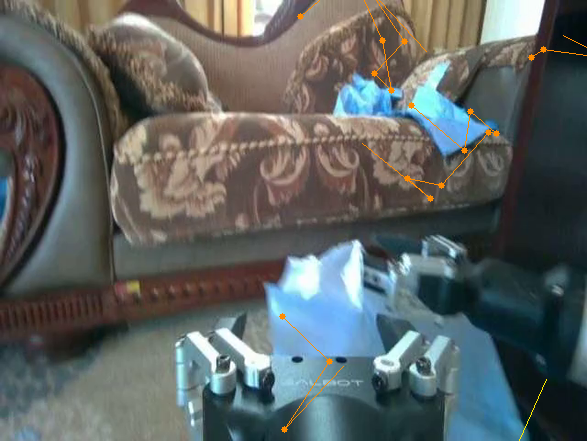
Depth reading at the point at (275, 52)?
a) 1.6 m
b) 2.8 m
a
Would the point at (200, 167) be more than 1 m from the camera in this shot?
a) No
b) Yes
a
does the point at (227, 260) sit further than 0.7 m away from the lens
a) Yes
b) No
a
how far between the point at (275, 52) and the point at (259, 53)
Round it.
0.1 m
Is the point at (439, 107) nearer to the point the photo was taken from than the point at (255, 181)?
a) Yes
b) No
b
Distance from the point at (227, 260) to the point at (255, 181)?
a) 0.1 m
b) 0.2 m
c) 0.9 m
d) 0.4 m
b
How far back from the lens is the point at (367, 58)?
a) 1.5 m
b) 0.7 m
a
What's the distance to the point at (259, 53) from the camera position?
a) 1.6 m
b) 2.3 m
a
